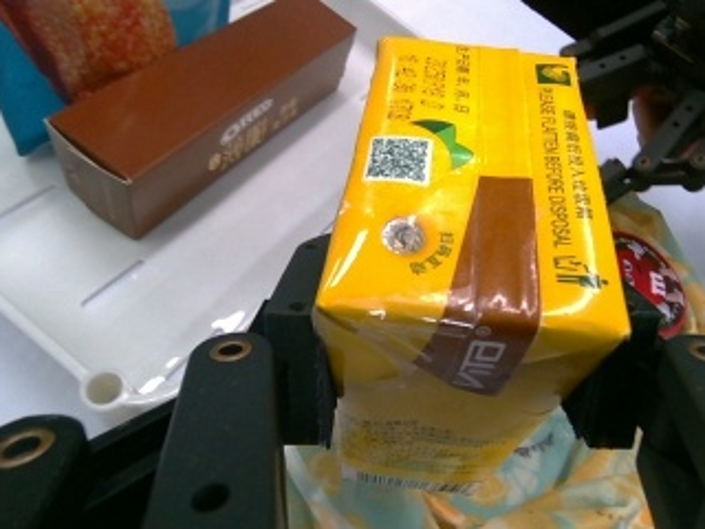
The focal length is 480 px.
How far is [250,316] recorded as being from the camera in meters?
0.26

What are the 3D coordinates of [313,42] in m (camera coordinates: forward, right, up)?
(0.293, -0.023, 0.135)

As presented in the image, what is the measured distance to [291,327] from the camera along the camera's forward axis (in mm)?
75

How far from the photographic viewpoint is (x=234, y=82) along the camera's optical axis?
0.26m

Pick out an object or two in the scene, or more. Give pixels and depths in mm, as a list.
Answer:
- white tray [56, 254]: 250 mm
- brown box [197, 104]: 247 mm
- yellow carton [474, 241]: 70 mm

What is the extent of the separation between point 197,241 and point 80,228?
0.188ft

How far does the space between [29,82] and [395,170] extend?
9.48 inches

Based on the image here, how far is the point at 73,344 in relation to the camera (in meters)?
0.23

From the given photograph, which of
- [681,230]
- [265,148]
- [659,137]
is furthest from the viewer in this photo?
[681,230]

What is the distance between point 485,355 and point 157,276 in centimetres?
22.3

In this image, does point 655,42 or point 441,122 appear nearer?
point 441,122

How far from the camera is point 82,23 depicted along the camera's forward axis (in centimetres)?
21.9

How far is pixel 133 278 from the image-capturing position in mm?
253

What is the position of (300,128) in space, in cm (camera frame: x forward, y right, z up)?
(33.2, -3.5, 9.3)

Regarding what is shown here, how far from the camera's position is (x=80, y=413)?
0.725 feet

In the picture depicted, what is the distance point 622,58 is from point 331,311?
24.4 centimetres

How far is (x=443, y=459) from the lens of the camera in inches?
4.31

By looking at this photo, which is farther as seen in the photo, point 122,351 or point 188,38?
point 188,38
